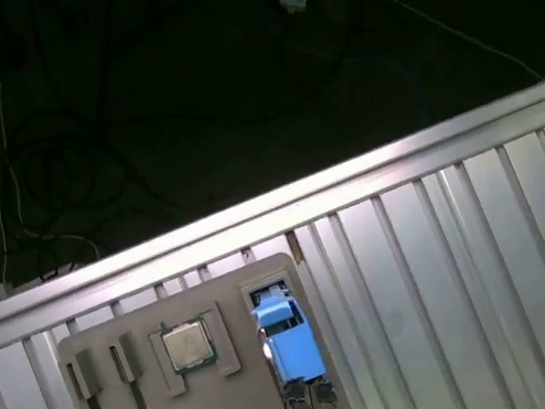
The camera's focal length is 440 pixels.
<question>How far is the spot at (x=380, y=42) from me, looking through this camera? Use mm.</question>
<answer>1269</answer>
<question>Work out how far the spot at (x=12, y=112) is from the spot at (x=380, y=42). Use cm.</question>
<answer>104.9</answer>
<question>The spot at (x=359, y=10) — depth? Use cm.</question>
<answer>127.3</answer>
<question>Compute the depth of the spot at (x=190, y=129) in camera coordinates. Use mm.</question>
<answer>1221</answer>
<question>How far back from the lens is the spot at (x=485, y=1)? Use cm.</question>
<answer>129.4</answer>
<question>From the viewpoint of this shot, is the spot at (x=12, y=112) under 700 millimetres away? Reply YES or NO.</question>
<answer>NO</answer>
